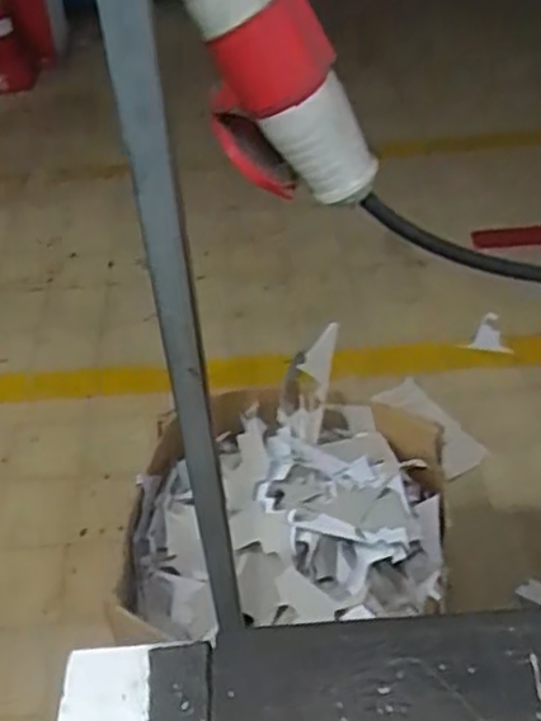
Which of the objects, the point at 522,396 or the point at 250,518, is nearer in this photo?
the point at 250,518

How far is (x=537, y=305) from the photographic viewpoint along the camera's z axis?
2.16m

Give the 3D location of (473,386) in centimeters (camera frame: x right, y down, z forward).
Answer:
(54.1, 6.9, 212.4)

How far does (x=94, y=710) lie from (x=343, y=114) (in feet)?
1.50

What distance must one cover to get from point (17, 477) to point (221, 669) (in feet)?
5.40

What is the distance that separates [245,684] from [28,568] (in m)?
1.45

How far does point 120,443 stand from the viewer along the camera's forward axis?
2.11 meters

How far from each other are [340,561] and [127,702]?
0.80 meters

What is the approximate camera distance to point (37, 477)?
207.9cm

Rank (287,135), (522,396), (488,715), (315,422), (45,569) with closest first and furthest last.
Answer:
(287,135) < (488,715) < (315,422) < (45,569) < (522,396)

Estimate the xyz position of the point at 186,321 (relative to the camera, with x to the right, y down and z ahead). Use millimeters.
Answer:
(-67, -31, 614)

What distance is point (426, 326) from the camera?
90.58 inches

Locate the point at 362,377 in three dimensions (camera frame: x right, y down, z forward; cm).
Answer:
(25.3, 4.6, 216.9)

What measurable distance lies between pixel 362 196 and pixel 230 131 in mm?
98

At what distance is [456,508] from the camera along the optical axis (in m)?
1.99

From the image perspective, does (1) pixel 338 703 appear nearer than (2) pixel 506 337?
Yes

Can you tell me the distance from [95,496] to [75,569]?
202mm

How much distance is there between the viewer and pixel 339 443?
147.0 centimetres

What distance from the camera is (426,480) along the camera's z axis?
4.590 ft

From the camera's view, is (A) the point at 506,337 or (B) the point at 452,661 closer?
(B) the point at 452,661

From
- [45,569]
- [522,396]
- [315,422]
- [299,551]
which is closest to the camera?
[299,551]

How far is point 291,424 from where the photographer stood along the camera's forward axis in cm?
149.9

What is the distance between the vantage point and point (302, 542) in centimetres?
132.7
